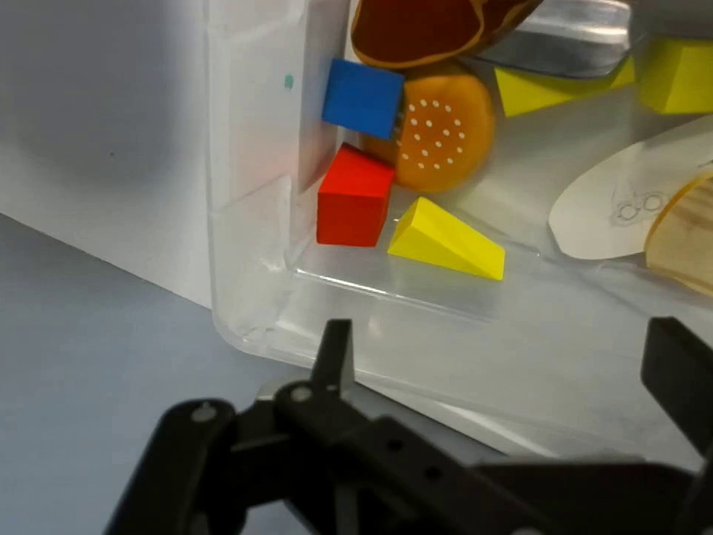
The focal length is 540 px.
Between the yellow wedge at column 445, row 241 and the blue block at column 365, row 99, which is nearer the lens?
the blue block
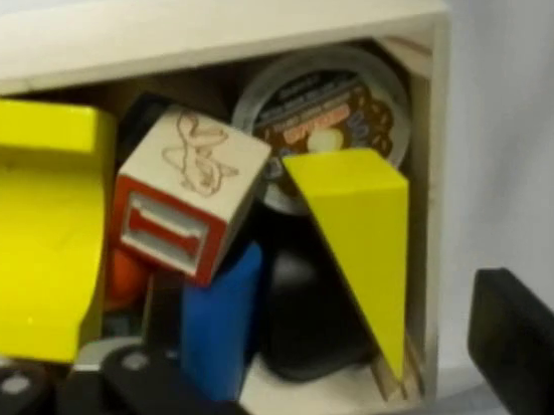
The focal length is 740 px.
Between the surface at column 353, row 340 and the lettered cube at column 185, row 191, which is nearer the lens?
the lettered cube at column 185, row 191
